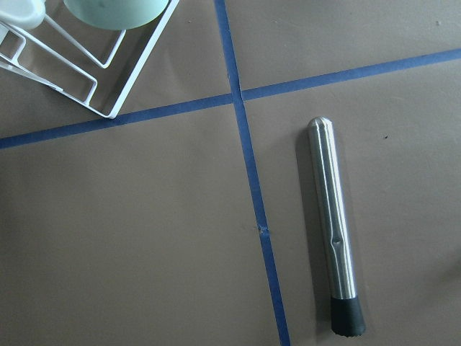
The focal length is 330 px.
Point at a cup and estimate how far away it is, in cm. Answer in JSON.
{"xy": [112, 14], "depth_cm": 22.2}
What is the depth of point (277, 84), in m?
0.327
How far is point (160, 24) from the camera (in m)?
0.319
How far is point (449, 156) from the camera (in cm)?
33.2
